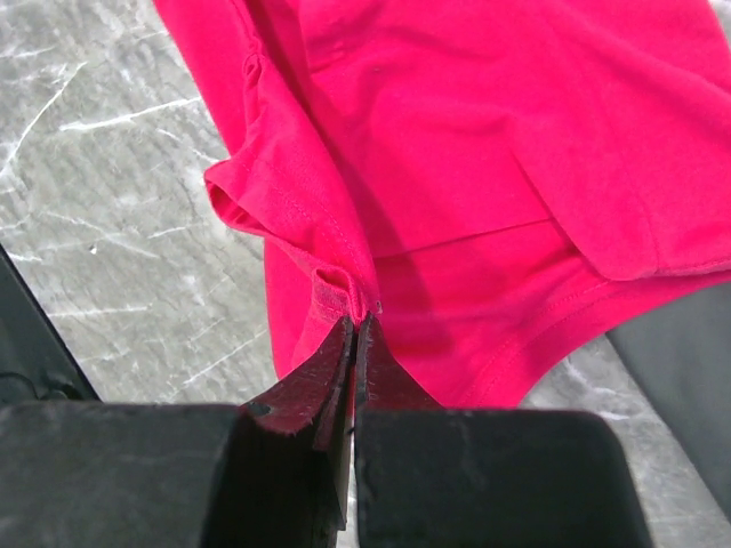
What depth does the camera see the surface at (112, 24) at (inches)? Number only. 10.7
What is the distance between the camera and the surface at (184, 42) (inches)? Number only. 9.6
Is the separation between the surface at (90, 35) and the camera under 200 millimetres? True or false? False.
